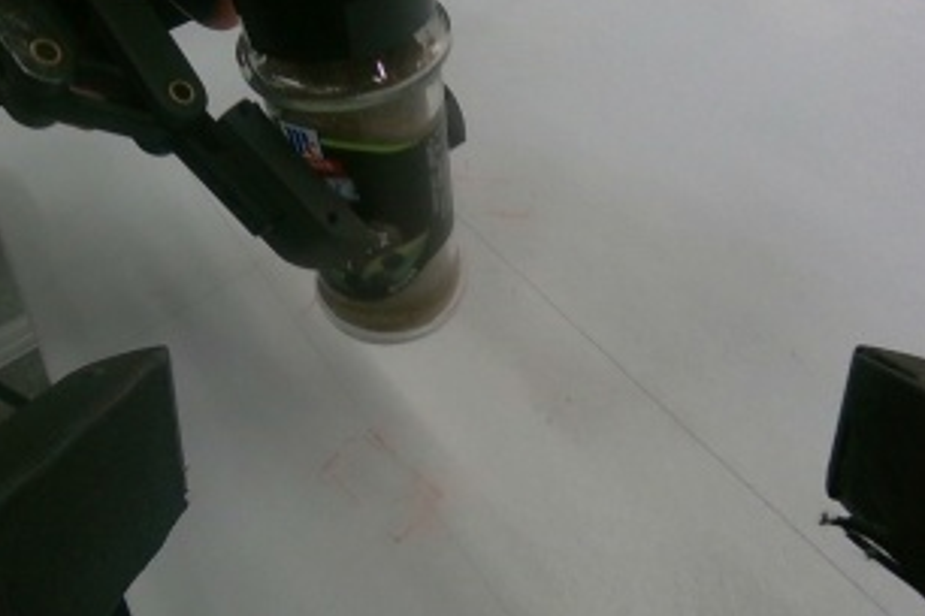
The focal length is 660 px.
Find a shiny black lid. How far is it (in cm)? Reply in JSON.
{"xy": [321, 13], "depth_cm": 10.9}
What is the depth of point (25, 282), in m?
0.340
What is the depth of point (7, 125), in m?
0.424
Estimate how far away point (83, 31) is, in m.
0.120
